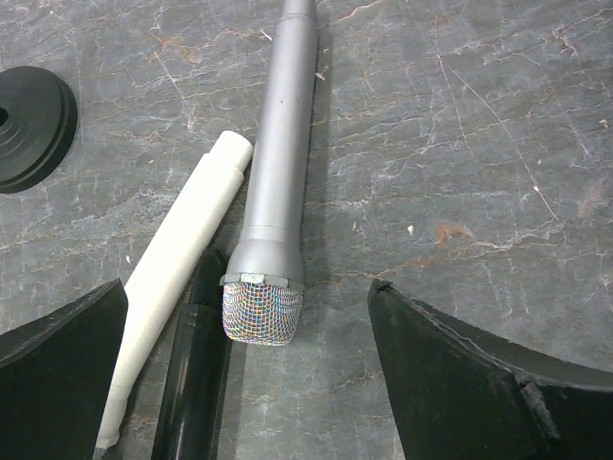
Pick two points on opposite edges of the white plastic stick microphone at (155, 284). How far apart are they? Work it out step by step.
True size ≈ 3.3 cm
Endpoints: (132, 273), (179, 296)
Size in the image = √((179 − 132)² + (296 − 273)²) = 52 px
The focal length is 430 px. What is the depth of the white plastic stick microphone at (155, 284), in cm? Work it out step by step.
Depth = focal length × true size ÷ size in the image = 430 × 3.3 ÷ 52 = 27.3 cm
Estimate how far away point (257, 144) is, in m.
0.270
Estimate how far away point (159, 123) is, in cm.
32.8
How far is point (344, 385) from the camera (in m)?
0.247
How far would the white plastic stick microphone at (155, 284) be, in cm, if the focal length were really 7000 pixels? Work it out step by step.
Depth = focal length × true size ÷ size in the image = 7000 × 3.3 ÷ 52 = 444.2 cm
